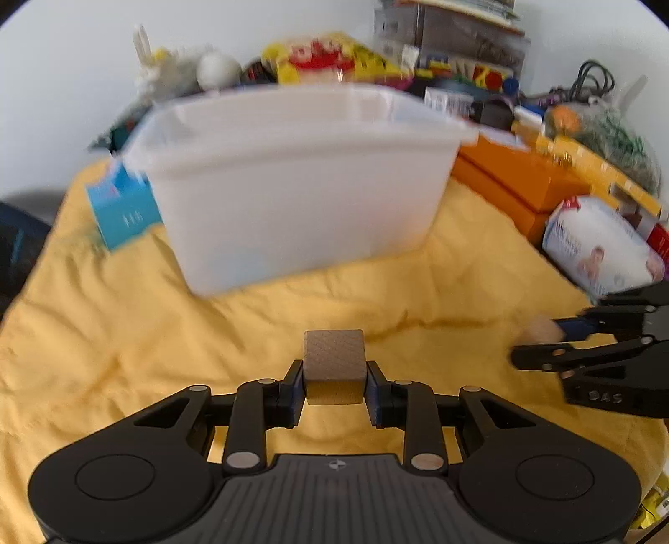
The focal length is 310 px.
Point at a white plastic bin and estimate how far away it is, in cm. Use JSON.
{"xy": [292, 184], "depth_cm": 19.9}
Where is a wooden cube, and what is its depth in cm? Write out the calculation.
Location: (333, 365)
Opposite edges: (334, 330), (335, 405)
Size in the image = sqrt((335 - 334)^2 + (405 - 330)^2) = 75 px
True size: about 3.3 cm
Distance from the camera = focal length * true size / size in the image = 310 * 3.3 / 75 = 13.6 cm
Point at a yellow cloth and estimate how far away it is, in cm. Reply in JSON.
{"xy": [125, 327], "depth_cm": 21.4}
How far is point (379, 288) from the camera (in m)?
0.265
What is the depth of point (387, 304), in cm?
25.1
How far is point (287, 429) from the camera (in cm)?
17.9
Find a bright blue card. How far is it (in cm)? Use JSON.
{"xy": [121, 209], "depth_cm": 27.4}
